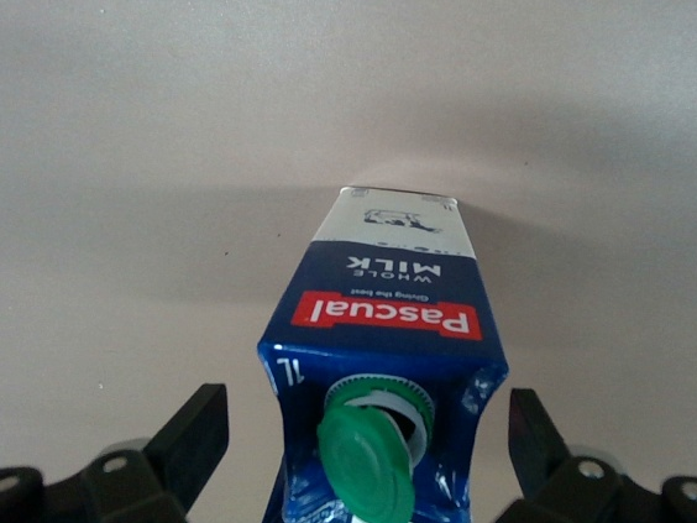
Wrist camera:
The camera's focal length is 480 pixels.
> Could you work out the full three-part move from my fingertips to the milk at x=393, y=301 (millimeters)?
8 mm to the right; 40 mm up; 0 mm forward
